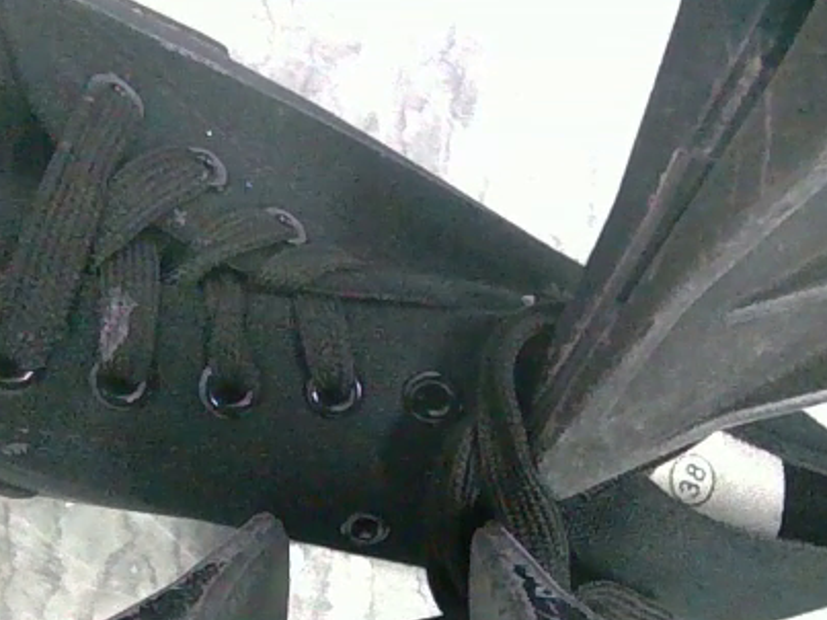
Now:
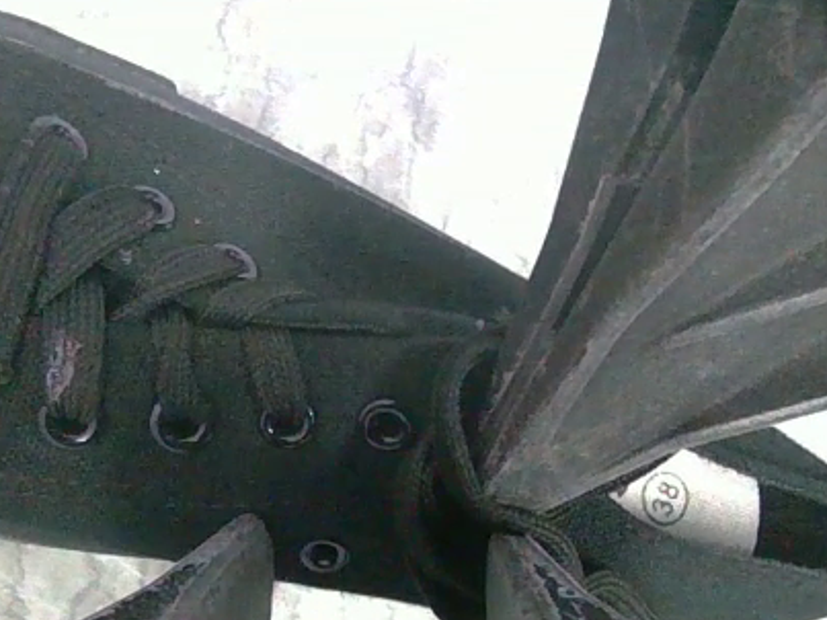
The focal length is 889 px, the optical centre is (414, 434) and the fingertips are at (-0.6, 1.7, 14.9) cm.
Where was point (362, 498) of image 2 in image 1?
[405, 470]
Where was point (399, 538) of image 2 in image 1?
[439, 512]
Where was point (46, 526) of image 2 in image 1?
[89, 484]
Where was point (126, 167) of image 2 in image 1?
[180, 128]
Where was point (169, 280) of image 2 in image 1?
[223, 243]
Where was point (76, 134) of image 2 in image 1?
[133, 93]
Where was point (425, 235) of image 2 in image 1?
[468, 208]
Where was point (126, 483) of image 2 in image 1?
[172, 446]
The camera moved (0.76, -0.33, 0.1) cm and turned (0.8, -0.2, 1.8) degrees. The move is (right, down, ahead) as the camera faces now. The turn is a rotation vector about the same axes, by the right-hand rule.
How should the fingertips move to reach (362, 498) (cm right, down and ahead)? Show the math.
Match in image 1: (405, 470)
Lens distortion: small
With the camera's turn undone = (405, 470) rotated by (-0.8, 0.2, -1.8) degrees = (409, 483)
Parallax in x = 409 - 362 = 47 px
Pixels from centre = 409 - 414 = -5 px
Depth = (focal length * move right - pixels from centre * move ahead) / parallax = (889 * 0.76 - (-5) * 0.1) / 47 = (675.64 - (-0.5)) / 47 = 676.14 / 47 = 14.4 cm
Right of the camera = (x - centre x) * depth / focal length = (362 - 414) * 14.4 / 889 = -0.8 cm
Down from the camera = (y - centre y) * depth / focal length = (498 - 434) * 14.4 / 889 = 1.0 cm
Offset = (right, down, depth) - fingertips = (-0.8, 1.0, 14.4) - (-0.6, 1.7, 14.9) = (-0.2, -0.7, -0.5) cm
If I closed now, would that point be between the fingertips? yes
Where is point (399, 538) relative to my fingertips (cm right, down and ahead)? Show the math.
Match in image 1: (439, 512)
Lens distortion: small
With the camera's turn undone = (439, 512) rotated by (-0.8, 0.2, -1.8) degrees = (445, 524)
Parallax in x = 445 - 399 = 46 px
Pixels from centre = 445 - 414 = 31 px
Depth = (focal length * move right - pixels from centre * move ahead) / parallax = (889 * 0.76 - 31 * 0.1) / 46 = (675.64 - 3.1) / 46 = 672.54 / 46 = 14.6 cm
Right of the camera = (x - centre x) * depth / focal length = (399 - 414) * 14.6 / 889 = -0.2 cm
Down from the camera = (y - centre y) * depth / focal length = (538 - 434) * 14.6 / 889 = 1.7 cm
Offset = (right, down, depth) - fingertips = (-0.2, 1.7, 14.6) - (-0.6, 1.7, 14.9) = (0.4, 0.0, -0.3) cm
If I closed now, would that point be between the fingertips? yes
